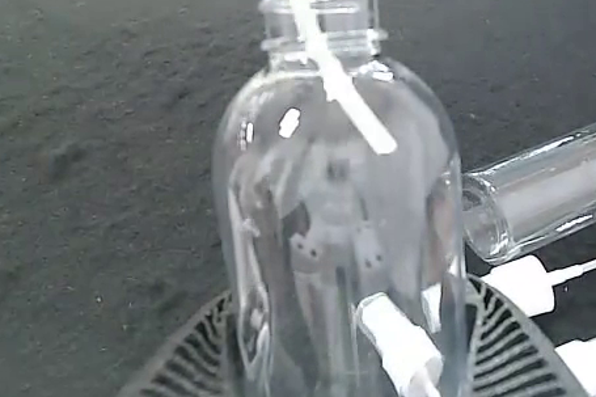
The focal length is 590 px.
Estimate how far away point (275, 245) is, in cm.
13.2
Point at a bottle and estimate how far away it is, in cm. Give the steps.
Pixel: (557, 188)
Endpoints: (554, 139), (588, 225)
Apparent size = sqrt((588 - 554)^2 + (225 - 139)^2) = 92 px
True size ≈ 4.2 cm
Distance = focal length * true size / apparent size = 590 * 4.2 / 92 = 26.9 cm
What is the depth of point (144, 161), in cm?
32.2
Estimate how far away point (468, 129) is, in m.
0.32
